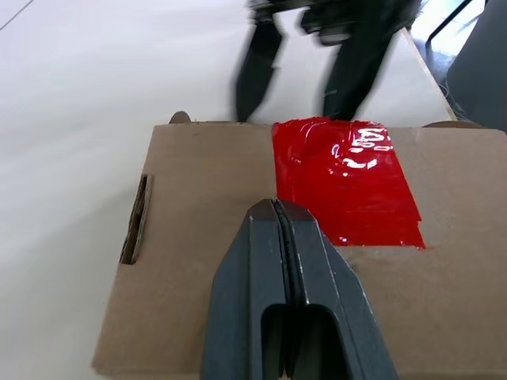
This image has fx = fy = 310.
grip width for the red tape at x=338, y=168 (cm)	4.7
the red tape at x=338, y=168 z-depth (cm)	11.5
